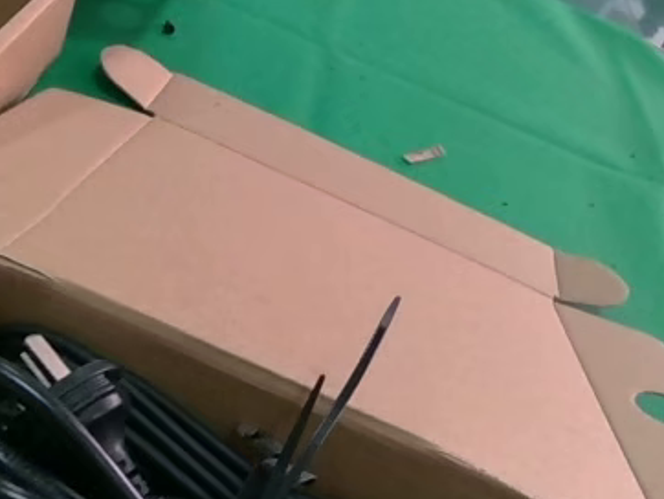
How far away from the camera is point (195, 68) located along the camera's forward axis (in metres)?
0.41

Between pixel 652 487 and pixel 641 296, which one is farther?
pixel 641 296

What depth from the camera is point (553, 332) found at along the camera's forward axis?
0.35 metres

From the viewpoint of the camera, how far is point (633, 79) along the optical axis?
66.5 centimetres

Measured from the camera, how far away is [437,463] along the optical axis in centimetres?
22.4

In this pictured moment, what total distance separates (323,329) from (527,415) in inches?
3.20

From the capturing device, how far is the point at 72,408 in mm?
182

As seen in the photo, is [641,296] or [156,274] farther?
[641,296]

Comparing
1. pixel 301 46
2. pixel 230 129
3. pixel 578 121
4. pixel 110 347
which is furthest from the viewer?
pixel 578 121

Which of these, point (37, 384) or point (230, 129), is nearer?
point (37, 384)

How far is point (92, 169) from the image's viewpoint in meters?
0.28

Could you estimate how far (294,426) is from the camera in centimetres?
21.7

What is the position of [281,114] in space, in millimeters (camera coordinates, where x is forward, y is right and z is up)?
(414, -30, 78)

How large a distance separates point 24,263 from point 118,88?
0.616ft

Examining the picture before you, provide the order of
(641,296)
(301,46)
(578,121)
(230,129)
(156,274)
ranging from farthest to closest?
(578,121)
(301,46)
(641,296)
(230,129)
(156,274)

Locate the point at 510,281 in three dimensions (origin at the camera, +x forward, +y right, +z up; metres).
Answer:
(0.381, 0.090, -0.017)

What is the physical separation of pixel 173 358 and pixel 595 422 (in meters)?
0.17

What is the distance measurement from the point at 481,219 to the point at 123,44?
225mm

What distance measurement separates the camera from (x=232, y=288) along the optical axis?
0.25 metres

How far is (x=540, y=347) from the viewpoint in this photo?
12.91 inches

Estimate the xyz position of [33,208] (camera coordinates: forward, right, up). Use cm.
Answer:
(23.5, -10.2, 1.4)

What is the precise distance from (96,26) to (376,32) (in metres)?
0.22

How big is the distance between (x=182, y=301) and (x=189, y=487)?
0.188 feet
